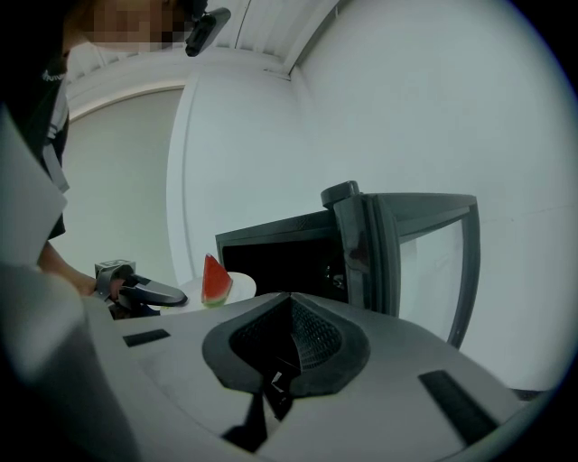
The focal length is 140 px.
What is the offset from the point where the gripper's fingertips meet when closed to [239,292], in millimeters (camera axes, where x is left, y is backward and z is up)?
(77, -100, -55)

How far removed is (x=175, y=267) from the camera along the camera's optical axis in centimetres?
58.6

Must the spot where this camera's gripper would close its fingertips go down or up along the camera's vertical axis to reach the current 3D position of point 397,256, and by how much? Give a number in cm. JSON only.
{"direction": "up", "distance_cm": 3.4}

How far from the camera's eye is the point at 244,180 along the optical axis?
789 millimetres

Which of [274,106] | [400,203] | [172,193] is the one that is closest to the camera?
[400,203]

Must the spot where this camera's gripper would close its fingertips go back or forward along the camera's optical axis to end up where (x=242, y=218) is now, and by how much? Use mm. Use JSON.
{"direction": "forward", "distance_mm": 662}

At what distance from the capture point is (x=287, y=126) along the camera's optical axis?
957mm

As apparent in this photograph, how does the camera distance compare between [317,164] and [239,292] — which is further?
[317,164]

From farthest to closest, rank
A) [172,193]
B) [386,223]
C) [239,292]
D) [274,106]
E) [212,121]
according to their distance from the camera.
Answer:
[274,106] > [212,121] > [172,193] > [239,292] > [386,223]

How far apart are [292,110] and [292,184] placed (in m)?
0.75

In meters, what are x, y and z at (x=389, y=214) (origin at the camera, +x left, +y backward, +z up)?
(-0.063, -0.075, 0.009)

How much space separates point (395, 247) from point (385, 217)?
21mm

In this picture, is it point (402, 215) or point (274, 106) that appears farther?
point (274, 106)

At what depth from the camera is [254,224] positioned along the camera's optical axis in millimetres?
794

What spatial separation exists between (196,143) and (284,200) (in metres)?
0.69

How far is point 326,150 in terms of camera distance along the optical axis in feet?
2.92

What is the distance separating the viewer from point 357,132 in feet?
2.20

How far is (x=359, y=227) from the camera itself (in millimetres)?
102

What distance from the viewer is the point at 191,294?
0.19 m

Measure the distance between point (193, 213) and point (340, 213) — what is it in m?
0.79

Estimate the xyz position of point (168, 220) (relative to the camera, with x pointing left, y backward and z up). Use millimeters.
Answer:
(651, -586, 39)

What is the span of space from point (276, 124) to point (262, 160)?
14.51 inches

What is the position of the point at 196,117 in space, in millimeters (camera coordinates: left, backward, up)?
(646, -673, 759)

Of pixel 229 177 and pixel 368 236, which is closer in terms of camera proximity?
pixel 368 236

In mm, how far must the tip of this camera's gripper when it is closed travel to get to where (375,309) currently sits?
83

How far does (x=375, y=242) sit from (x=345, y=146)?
35.91 inches

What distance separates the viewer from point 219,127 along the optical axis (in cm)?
74.0
